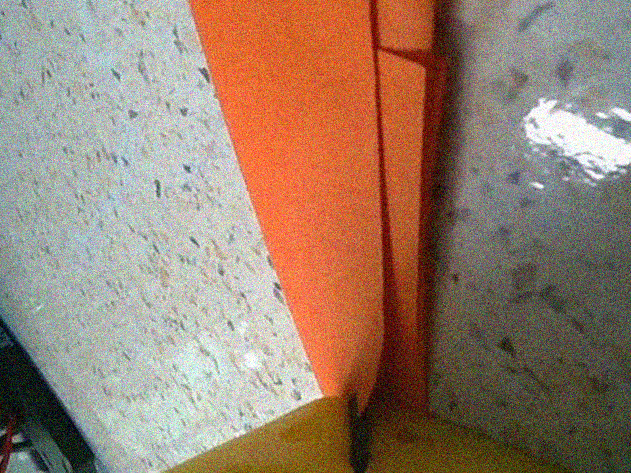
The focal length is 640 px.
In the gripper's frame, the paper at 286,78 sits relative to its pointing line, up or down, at 5 cm up.
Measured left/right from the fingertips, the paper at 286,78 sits 1 cm to the left.
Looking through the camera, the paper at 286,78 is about 7 cm away.
